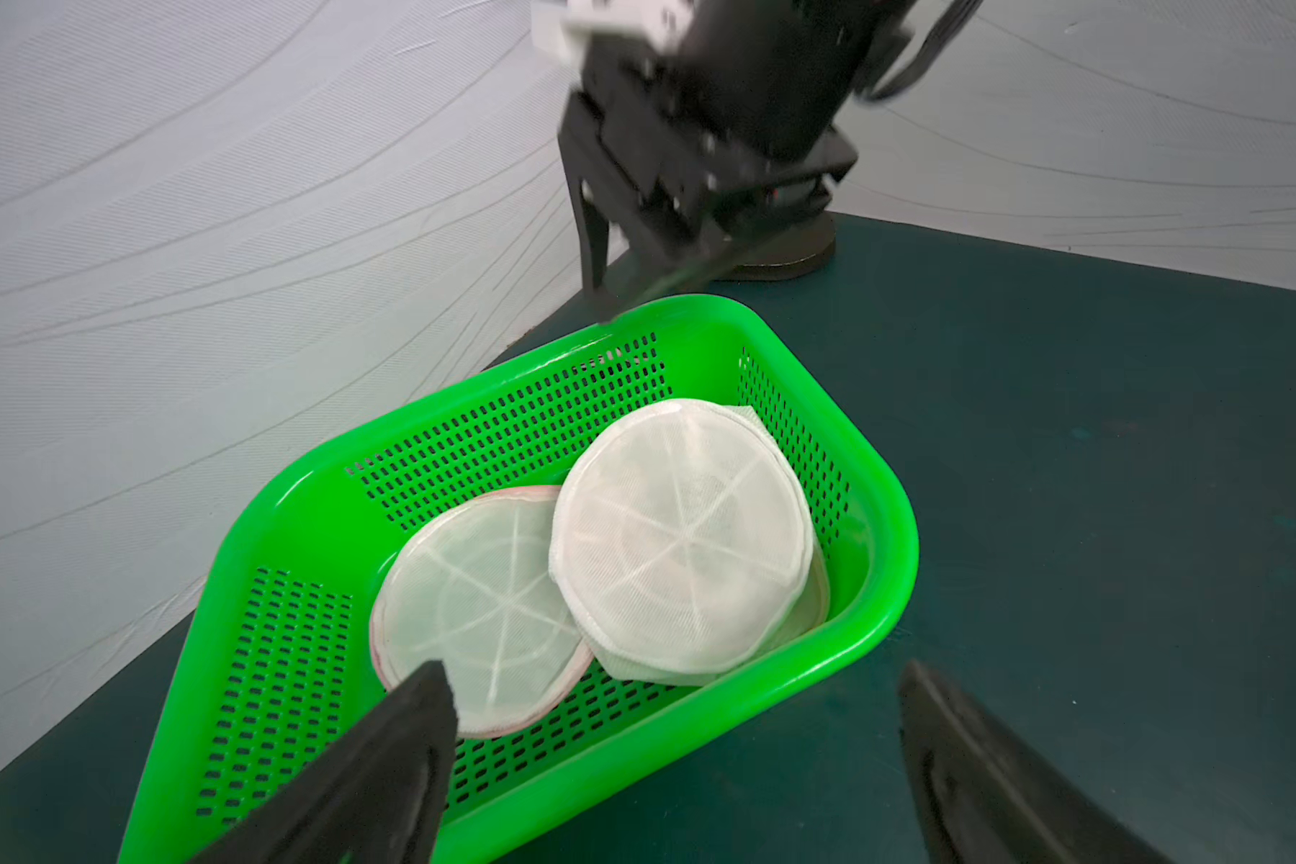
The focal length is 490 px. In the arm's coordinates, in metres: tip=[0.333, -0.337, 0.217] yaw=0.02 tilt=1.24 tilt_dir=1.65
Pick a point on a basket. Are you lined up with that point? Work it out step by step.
Basket: pixel (276, 682)
Where the gripper would land, going straight down: (758, 823)
Offset right in the picture ≈ -0.262 m
Offset up in the picture ≈ 0.060 m
Picture right, in the arm's axes = (cos(yaw), sin(yaw)) = (cos(0.02), sin(0.02)) = (1.000, 0.020)
Picture up, in the arm's axes = (-sin(yaw), cos(yaw)) = (-0.020, 1.000)
Move = offset right × picture right + offset up × picture up = -0.262 × (1.000, 0.020) + 0.060 × (-0.020, 1.000) = (-0.263, 0.055) m
New position = tip + move = (0.333, -0.337) + (-0.263, 0.055) = (0.070, -0.282) m
Length of the move = √((-0.263)² + 0.055²) = 0.269 m
Lined up (within 0.02 m)? 0.269 ≥ 0.02, so no
